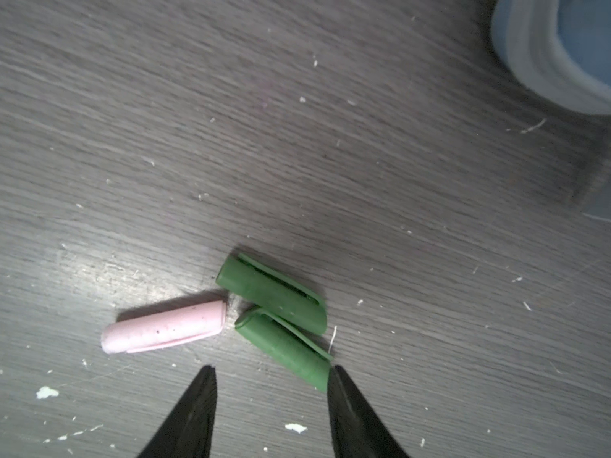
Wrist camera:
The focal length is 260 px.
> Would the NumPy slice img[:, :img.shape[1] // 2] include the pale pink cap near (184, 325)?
Yes
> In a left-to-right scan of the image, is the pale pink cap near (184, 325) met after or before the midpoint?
Before
